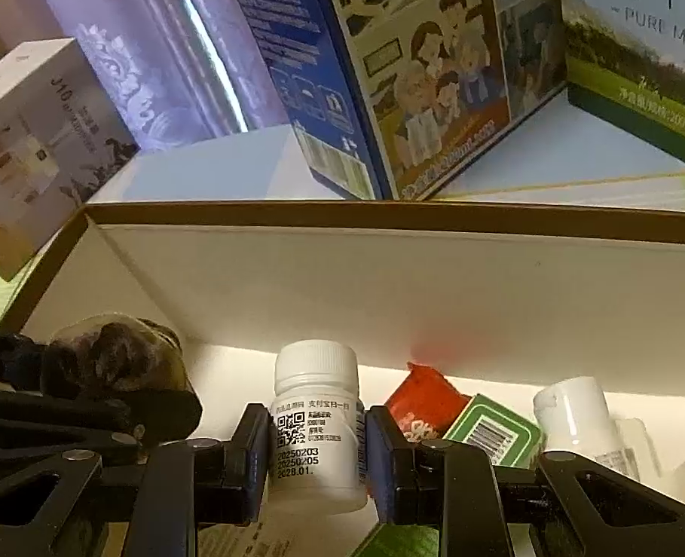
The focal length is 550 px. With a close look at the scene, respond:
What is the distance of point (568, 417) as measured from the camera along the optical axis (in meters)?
0.19

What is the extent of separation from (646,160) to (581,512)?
1.073 feet

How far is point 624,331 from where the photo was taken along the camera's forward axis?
0.662ft

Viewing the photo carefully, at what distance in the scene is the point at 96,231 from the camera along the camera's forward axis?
0.26 meters

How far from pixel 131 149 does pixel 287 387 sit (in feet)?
1.43

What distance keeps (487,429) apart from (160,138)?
5.017 ft

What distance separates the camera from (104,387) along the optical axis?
180mm

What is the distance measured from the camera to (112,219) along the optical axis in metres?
0.26

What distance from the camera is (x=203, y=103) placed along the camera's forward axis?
140.2 cm

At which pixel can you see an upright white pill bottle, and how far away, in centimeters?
[319,426], 13.0 centimeters

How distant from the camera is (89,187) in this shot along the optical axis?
0.48 m

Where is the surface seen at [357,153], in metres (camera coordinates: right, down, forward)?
(0.009, -0.072, 0.319)

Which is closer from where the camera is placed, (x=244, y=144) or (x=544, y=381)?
(x=544, y=381)

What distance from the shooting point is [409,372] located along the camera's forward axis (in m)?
0.28

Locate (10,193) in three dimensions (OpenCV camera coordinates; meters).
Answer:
(-0.279, -0.073, 0.414)

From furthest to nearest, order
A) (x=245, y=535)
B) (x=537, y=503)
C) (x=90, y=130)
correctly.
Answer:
(x=90, y=130), (x=245, y=535), (x=537, y=503)

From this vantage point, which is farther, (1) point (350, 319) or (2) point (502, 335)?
(1) point (350, 319)

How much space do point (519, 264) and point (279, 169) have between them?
0.884 ft
